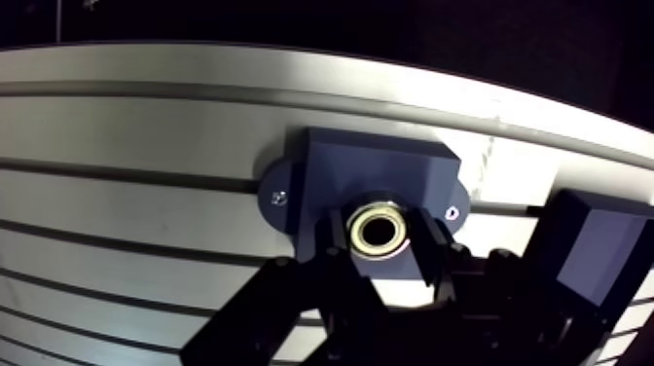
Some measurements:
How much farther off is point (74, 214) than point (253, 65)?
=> About 31 millimetres.
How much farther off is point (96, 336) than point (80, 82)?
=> About 82 millimetres.
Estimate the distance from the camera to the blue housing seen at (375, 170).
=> Looks like 172 millimetres.
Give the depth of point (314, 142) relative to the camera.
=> I'd estimate 166 millimetres.
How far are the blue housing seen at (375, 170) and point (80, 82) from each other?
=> It comes to 168 millimetres.
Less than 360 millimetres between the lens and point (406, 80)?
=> Yes.
